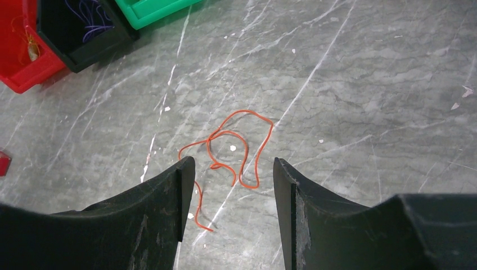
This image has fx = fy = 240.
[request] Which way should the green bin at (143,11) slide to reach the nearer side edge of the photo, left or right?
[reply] left
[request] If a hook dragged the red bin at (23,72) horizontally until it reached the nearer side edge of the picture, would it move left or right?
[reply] left
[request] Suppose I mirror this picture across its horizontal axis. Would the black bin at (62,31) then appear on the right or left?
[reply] left
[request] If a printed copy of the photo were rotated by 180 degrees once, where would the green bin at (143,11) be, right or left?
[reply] right
